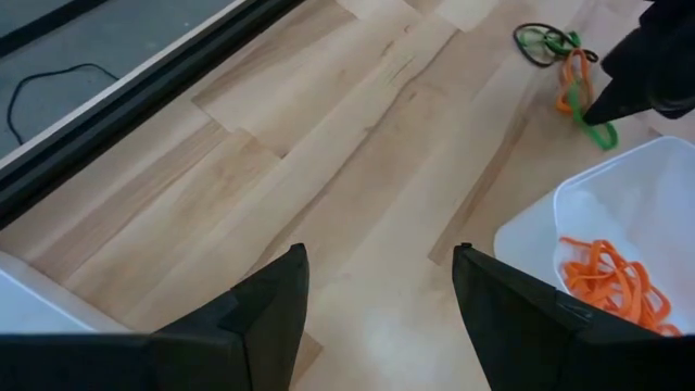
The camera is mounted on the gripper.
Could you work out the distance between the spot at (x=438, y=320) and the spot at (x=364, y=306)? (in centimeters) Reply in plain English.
It comes to 5.4 cm.
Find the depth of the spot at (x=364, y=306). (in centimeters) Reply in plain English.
It's 24.3 cm away.
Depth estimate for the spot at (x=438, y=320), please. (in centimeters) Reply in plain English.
Its depth is about 24.8 cm.
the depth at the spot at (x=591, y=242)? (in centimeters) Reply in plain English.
About 28.8 cm from the camera.
